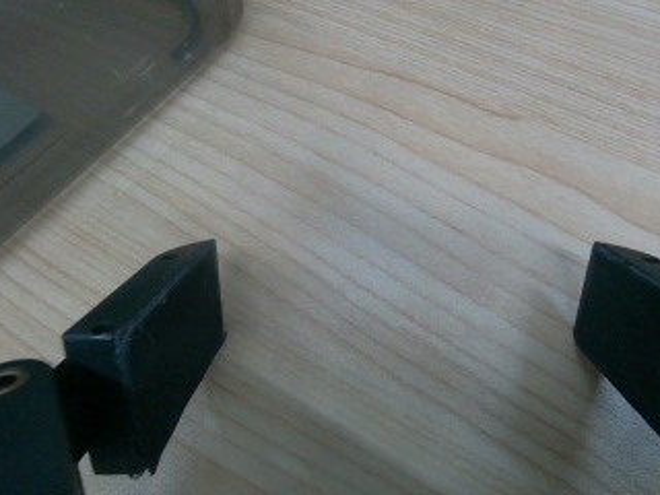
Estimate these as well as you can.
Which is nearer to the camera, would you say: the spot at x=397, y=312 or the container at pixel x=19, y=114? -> The spot at x=397, y=312
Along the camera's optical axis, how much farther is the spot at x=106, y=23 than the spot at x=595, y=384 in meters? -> 0.063 m
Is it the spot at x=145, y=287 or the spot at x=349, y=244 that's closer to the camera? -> The spot at x=145, y=287
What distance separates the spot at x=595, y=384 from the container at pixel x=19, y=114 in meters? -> 0.170 m
